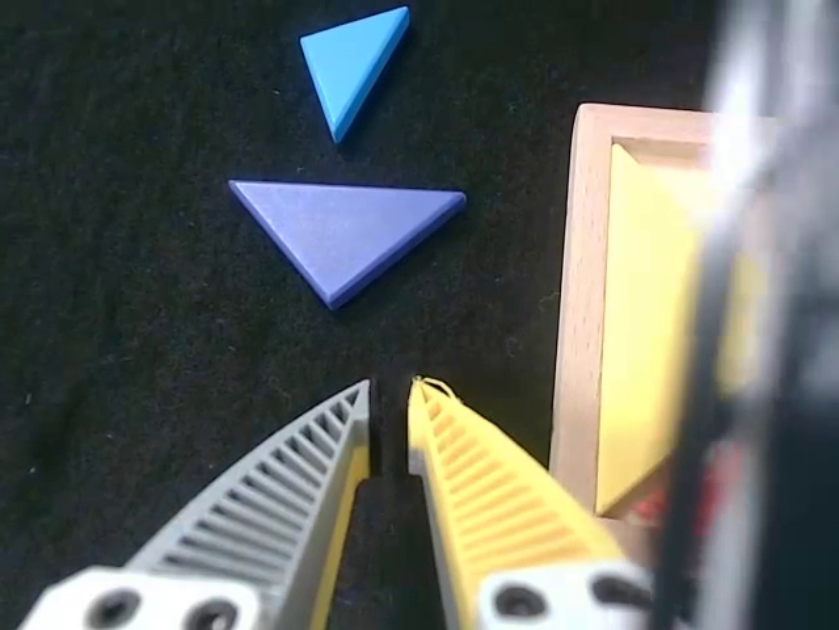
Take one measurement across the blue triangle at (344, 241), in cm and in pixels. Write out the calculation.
Actual size: about 3.2 cm
Opposite edges: (341, 304), (347, 187)
Size in pixels = sqrt((347 - 341)^2 + (304 - 187)^2) = 117 px
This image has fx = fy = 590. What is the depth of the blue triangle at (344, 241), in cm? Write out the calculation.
Depth = focal length * actual size / size in pixels = 590 * 3.2 / 117 = 16.1 cm
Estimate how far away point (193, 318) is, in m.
0.162
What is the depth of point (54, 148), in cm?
18.1
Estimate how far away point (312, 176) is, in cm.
17.2
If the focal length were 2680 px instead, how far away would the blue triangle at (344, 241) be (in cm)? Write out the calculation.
Depth = focal length * actual size / size in pixels = 2680 * 3.2 / 117 = 73.3 cm
